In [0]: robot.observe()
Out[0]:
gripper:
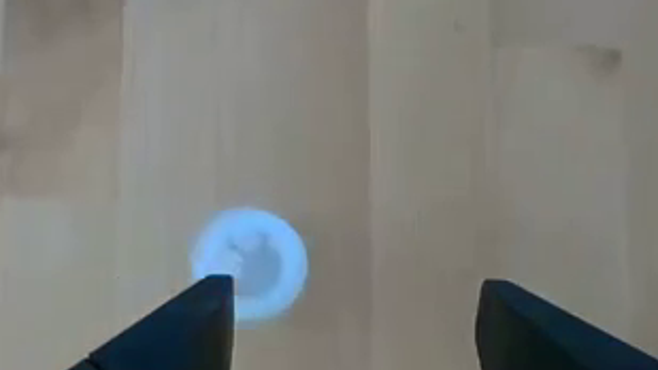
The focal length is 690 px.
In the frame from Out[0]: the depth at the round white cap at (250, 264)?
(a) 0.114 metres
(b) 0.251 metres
(b)
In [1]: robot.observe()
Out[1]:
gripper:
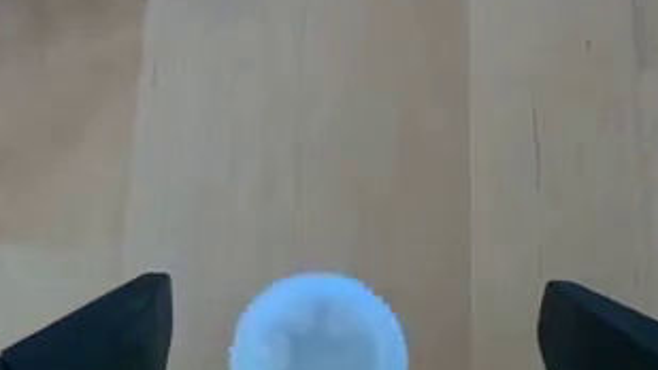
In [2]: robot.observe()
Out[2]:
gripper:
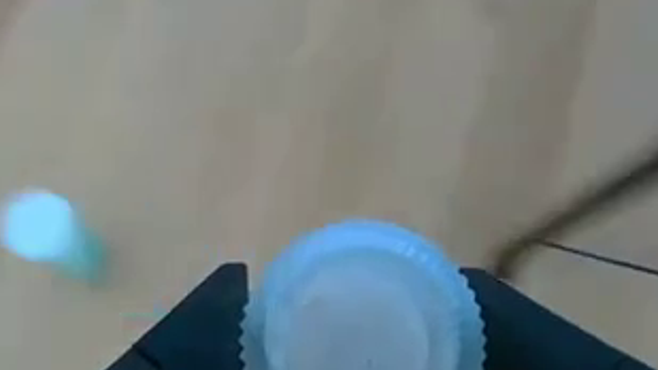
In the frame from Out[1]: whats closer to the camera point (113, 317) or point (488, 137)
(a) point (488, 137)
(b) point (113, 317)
(b)
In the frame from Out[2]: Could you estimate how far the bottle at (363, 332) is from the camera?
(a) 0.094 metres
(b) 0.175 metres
(a)
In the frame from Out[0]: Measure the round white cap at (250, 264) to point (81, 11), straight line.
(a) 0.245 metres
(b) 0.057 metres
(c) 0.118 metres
(c)
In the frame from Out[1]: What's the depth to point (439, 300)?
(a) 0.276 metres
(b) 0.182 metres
(b)
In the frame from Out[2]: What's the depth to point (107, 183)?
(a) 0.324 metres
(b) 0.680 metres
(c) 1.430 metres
(a)
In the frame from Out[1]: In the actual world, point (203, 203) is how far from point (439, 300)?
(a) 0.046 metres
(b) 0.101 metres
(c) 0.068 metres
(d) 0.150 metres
(c)
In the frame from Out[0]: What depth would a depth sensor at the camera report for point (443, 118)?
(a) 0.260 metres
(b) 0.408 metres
(a)
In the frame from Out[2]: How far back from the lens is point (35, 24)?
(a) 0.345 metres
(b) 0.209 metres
(a)
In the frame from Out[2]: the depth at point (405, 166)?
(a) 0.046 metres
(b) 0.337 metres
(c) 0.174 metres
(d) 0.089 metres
(b)
